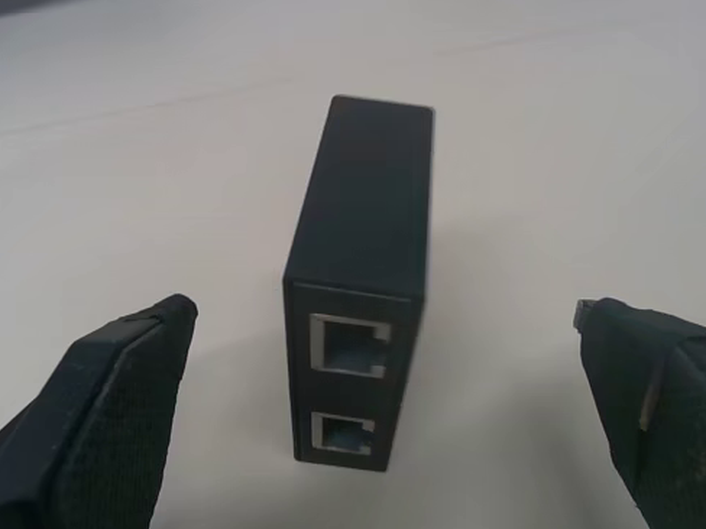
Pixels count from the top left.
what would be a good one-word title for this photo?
device
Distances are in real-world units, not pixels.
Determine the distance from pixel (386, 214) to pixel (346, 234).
0.8 centimeters
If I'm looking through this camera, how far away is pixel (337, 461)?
11.0 centimeters
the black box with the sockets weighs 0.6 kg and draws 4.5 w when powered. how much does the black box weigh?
the black box weighs 0.6 kg.
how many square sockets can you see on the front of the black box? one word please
two
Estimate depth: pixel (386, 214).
9.1 centimeters
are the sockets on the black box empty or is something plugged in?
empty, nothing plugged in
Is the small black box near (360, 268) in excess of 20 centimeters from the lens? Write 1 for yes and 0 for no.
0
